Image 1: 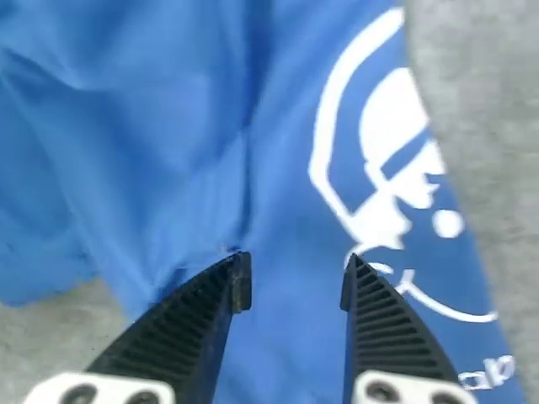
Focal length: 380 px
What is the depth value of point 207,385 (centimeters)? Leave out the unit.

9.2

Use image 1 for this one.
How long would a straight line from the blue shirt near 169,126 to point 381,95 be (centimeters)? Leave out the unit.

8.3

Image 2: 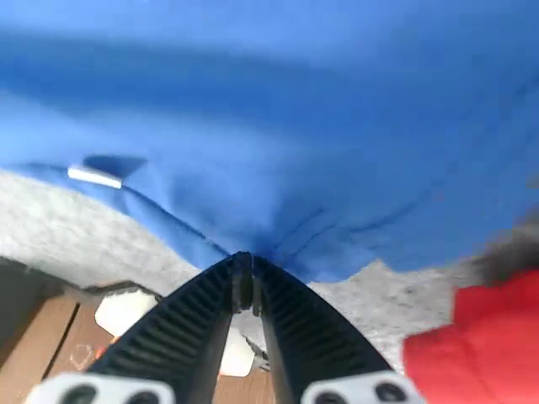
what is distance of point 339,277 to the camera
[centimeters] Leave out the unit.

14.0

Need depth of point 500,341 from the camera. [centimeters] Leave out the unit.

9.6

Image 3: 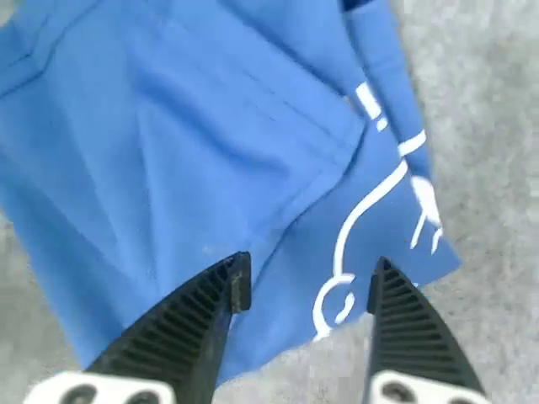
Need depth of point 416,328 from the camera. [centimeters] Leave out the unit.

9.3

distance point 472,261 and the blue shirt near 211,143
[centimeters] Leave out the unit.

13.4

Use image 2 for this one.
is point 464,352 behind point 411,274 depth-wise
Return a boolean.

false

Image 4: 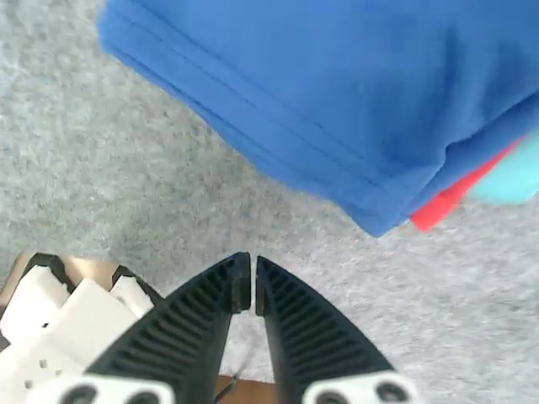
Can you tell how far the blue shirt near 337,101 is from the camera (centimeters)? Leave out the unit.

13.7

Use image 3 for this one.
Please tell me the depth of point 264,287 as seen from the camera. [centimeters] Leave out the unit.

18.3

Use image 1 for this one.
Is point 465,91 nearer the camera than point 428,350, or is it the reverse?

point 428,350

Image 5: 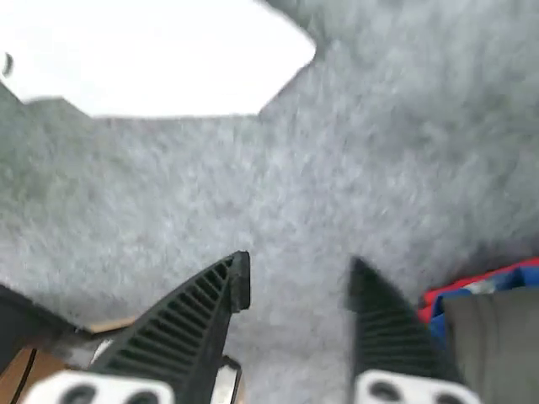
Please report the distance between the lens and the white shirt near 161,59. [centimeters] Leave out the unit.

16.7

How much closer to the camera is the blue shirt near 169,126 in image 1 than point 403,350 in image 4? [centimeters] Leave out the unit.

11.3

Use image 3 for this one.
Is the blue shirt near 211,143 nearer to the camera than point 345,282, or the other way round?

blue shirt near 211,143

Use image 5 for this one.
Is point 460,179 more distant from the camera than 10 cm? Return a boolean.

true

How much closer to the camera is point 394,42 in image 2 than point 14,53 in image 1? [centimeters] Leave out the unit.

5.6

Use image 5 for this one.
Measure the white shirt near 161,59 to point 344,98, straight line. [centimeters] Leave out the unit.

8.3

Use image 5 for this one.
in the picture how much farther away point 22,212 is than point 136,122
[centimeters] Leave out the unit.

3.2

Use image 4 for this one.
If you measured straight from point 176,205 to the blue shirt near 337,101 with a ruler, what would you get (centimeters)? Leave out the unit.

12.0

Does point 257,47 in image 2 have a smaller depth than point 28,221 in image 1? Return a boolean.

true

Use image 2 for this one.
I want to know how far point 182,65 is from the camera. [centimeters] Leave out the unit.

10.2

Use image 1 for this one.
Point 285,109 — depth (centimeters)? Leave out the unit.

14.7

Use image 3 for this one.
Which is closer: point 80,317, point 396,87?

point 396,87

